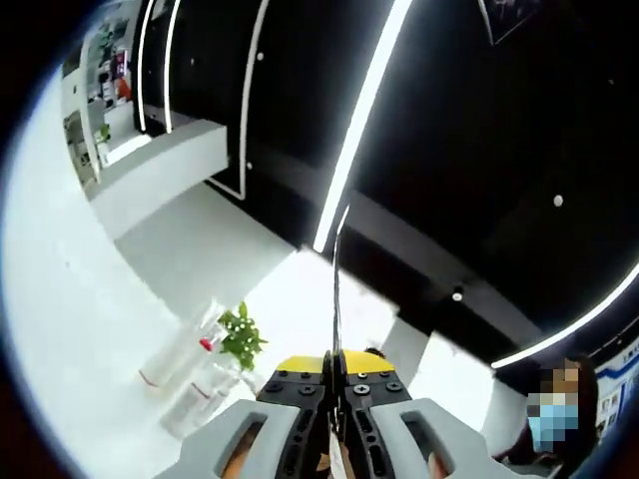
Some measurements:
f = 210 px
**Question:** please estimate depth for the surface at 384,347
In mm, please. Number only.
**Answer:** 2487

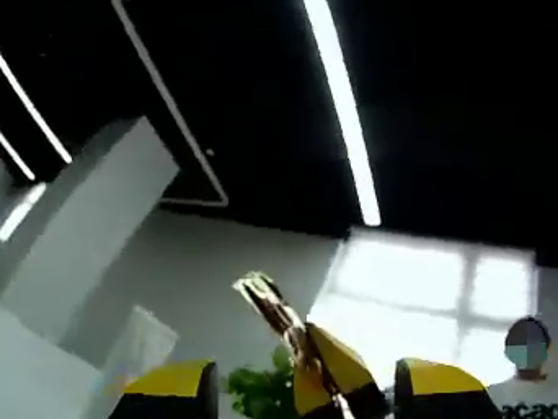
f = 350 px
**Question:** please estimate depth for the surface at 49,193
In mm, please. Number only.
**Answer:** 2596

